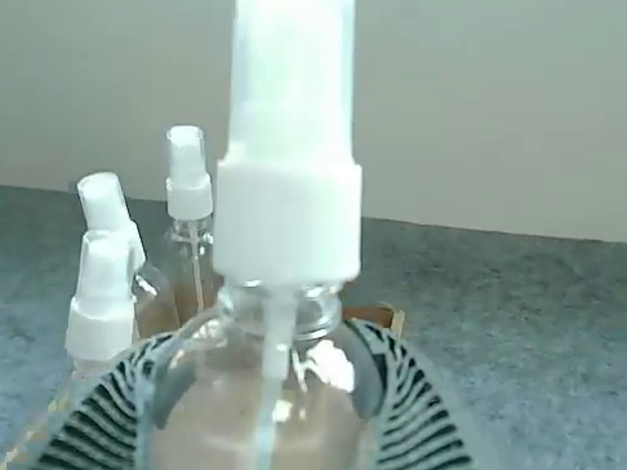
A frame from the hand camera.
Work out how far the surface at 150,38 is from the camera's viewpoint. Give it in mm. A rough figure will do. Answer in JSON.
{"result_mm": 458}

Using depth, how far is the surface at 303,146 from the surface at 147,305? Give it in mm. A rough figure will do. Answer in JSON.
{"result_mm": 207}

Give me the depth of the surface at 403,1. Give it in mm. A rough figure will do. Answer in JSON.
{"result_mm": 399}

I want to know how far the surface at 303,146 is from the camera. Give it in mm. A rough figure will do. Answer in JSON.
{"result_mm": 80}

The surface at 530,355 vs the surface at 124,120, which is nearer the lens? Answer in JSON.
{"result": "surface at 530,355"}

Compared with the surface at 49,118, is the surface at 147,305 closer to the camera? Answer in JSON.
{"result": true}

How far apart are the surface at 530,355 and the surface at 403,1 in real space, point to point? Give it in mm. A rough figure will do. Answer in JSON.
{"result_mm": 244}

